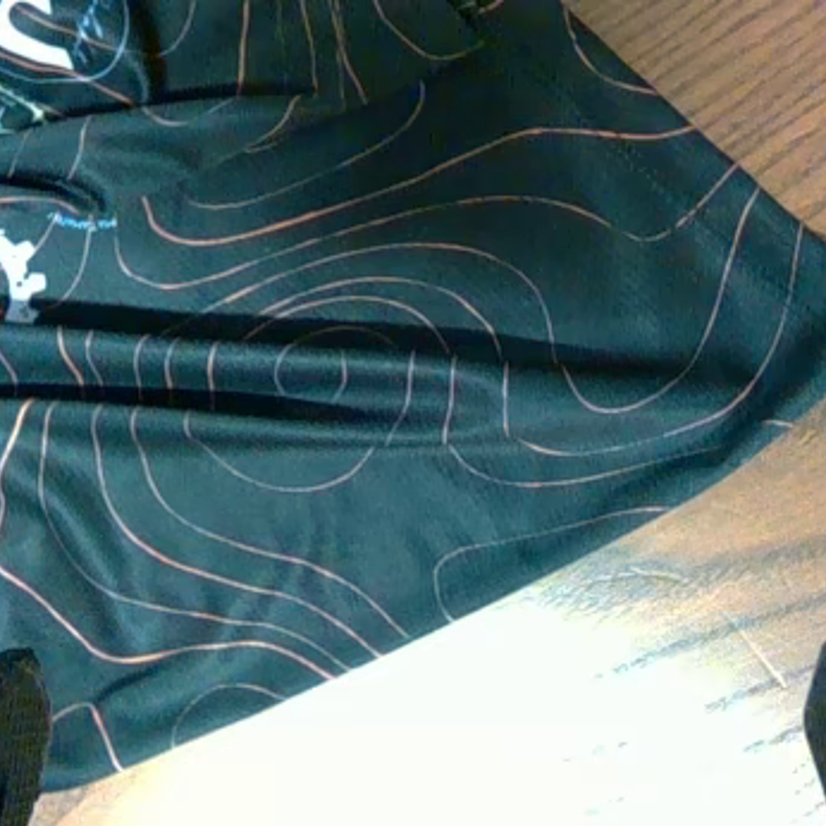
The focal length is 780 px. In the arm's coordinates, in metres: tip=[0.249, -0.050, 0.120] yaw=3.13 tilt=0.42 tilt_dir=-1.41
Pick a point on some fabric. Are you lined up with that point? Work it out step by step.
Fabric: pixel (223, 313)
Spot straight below the gripper: (456, 538)
Gap right in the picture ≈ -0.070 m
Gap up in the picture ≈ 0.064 m
Picture right, in the arm's axes = (cos(yaw), sin(yaw)) = (cos(3.13), sin(3.13)) = (-1.000, 0.012)
Picture up, in the arm's axes = (-sin(yaw), cos(yaw)) = (-0.012, -1.000)
Move = gap right · picture right + gap up · picture up = -0.070 · (-1.000, 0.012) + 0.064 · (-0.012, -1.000) = (0.069, -0.065) m
Target = tip + move = (0.249, -0.050) + (0.069, -0.065) = (0.318, -0.115) m
Length of the move = √(0.069² + (-0.065)²) = 0.095 m
Lined up (within 0.02 m)? 0.095 ≥ 0.02, so no
